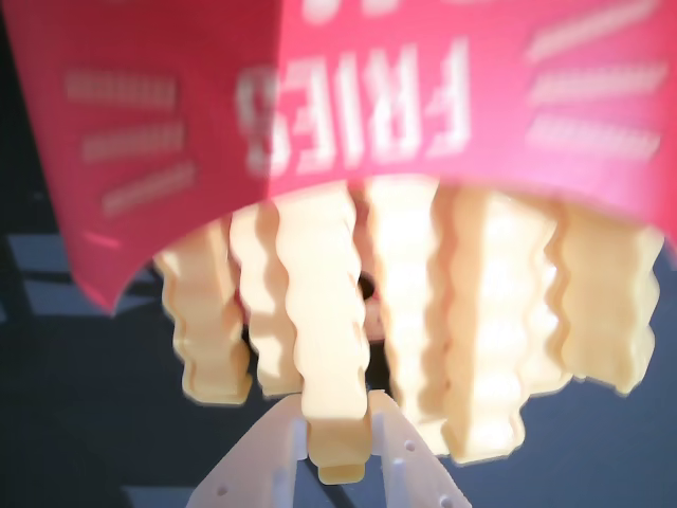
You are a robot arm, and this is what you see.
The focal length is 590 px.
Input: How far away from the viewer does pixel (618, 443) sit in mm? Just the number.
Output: 149
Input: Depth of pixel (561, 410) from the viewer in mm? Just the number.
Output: 146
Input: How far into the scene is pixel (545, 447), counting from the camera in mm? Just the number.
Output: 149
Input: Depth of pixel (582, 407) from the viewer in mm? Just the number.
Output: 146
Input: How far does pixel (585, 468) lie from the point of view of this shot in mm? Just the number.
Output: 152
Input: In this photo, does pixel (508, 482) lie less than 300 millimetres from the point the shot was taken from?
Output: Yes.
